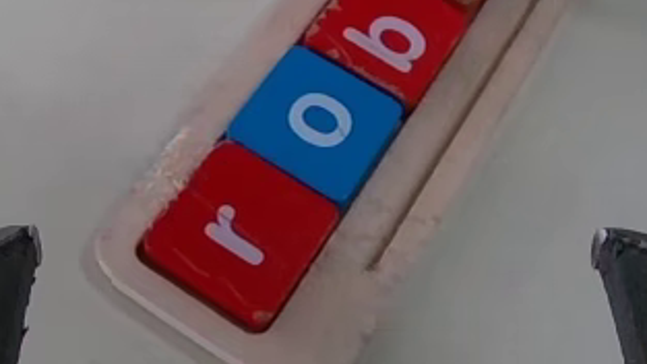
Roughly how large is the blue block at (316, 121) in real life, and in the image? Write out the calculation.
Real size ≈ 3.1 cm
Endpoints: (260, 87), (376, 159)
Apparent size = √((376 − 260)² + (159 − 87)²) = 137 px
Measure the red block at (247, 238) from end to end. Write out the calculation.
Real size ≈ 3.1 cm
Endpoints: (179, 193), (302, 274)
Apparent size = √((302 − 179)² + (274 − 193)²) = 147 px
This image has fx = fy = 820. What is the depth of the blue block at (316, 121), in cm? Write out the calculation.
Distance = focal length × real size / apparent size = 820 × 3.1 / 137 = 18.6 cm
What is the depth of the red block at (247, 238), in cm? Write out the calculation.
Distance = focal length × real size / apparent size = 820 × 3.1 / 147 = 17.3 cm
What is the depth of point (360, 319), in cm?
17.1
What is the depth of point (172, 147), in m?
0.187
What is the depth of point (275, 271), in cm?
16.9
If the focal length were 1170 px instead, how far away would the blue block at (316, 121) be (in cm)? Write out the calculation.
Distance = focal length × real size / apparent size = 1170 × 3.1 / 137 = 26.5 cm
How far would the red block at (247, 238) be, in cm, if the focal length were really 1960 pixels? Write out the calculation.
Distance = focal length × real size / apparent size = 1960 × 3.1 / 147 = 41.3 cm
